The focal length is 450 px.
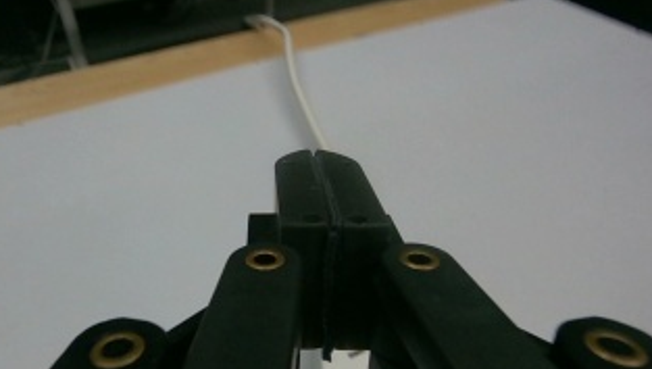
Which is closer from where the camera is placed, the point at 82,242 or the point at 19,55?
the point at 82,242

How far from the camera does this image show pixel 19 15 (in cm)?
147.6

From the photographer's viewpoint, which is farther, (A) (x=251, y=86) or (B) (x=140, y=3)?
(B) (x=140, y=3)

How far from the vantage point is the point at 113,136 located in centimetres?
33.4

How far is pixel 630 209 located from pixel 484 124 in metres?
0.118

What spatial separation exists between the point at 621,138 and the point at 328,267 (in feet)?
1.245

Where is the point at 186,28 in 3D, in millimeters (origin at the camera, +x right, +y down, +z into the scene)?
(-648, -721, 2075)

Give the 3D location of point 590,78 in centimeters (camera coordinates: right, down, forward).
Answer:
(24.6, -9.9, 45.4)

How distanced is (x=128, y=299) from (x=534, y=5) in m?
0.573

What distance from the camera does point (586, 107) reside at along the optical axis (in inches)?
16.25

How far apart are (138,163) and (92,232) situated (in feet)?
0.221

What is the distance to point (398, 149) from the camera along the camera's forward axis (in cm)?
34.9

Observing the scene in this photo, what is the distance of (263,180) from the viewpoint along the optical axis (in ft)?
1.019

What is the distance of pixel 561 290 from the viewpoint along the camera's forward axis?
263 mm

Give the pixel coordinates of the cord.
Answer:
[294, 86]

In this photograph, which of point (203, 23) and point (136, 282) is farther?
point (203, 23)

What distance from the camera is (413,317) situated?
66 mm

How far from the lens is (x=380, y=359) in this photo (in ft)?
0.274
